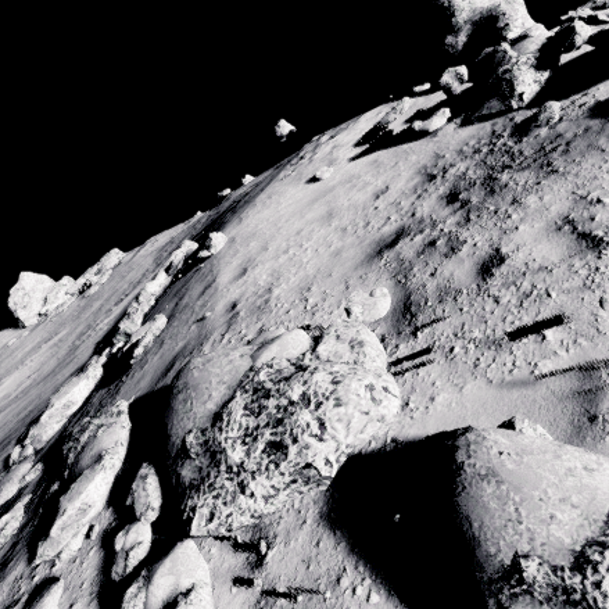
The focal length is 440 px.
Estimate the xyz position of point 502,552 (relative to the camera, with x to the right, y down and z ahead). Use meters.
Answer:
(1.12, 1.40, 2.56)

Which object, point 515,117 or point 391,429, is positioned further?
point 515,117

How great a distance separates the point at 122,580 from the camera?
442 centimetres

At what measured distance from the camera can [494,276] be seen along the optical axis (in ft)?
16.9

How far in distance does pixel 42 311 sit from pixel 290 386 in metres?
29.2

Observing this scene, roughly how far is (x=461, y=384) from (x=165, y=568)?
3.03 metres

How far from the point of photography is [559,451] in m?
2.81

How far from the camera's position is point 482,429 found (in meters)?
3.17

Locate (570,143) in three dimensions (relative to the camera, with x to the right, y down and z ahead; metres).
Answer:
(4.19, -2.54, 6.87)

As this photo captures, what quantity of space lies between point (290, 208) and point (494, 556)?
31.2 feet

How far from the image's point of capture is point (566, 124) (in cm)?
746

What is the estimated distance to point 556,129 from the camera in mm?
7470

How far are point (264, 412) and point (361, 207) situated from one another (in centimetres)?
595

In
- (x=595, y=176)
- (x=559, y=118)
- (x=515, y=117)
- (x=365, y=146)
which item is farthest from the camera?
(x=365, y=146)

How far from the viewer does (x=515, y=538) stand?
2561 mm

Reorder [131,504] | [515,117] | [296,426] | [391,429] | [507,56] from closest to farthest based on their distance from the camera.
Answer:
[296,426] → [391,429] → [131,504] → [515,117] → [507,56]

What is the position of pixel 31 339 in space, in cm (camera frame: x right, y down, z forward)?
(-1521, 189, 2488)

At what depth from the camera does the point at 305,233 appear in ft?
29.5

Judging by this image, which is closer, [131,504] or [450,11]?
[131,504]

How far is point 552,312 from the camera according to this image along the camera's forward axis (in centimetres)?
426

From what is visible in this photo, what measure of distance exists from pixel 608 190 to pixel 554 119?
287 cm

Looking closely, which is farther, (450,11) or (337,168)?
(450,11)

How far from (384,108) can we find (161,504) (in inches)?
564
